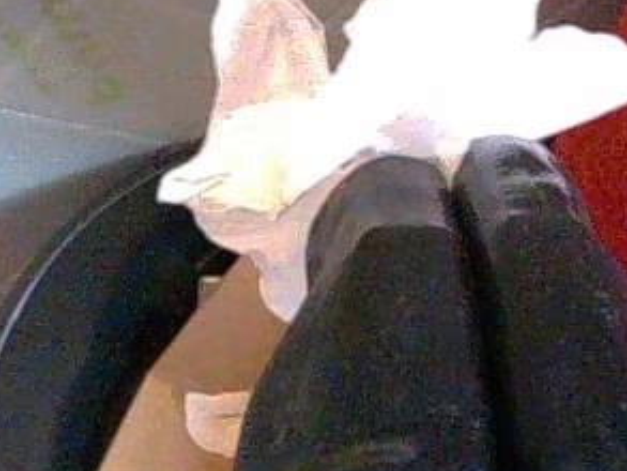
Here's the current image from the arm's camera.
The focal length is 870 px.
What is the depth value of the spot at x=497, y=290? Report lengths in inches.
3
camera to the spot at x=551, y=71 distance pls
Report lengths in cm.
11
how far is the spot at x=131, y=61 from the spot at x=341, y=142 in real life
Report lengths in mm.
303
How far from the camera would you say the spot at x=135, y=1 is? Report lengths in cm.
35
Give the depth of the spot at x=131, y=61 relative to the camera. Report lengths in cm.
39
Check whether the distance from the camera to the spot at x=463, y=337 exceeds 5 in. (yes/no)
no
